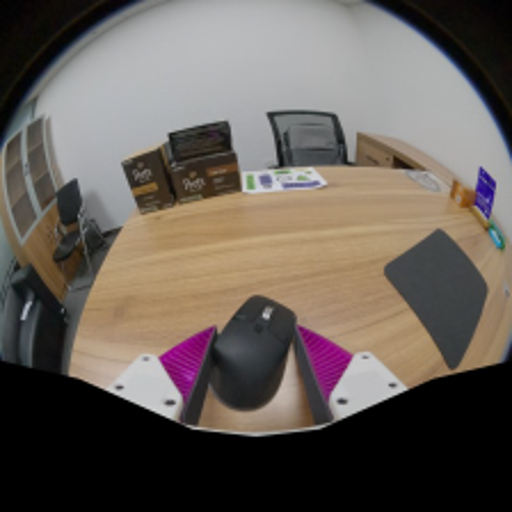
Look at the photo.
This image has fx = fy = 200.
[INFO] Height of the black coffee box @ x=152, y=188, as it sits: 14.1 centimetres
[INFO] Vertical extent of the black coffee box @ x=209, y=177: 9.0 centimetres
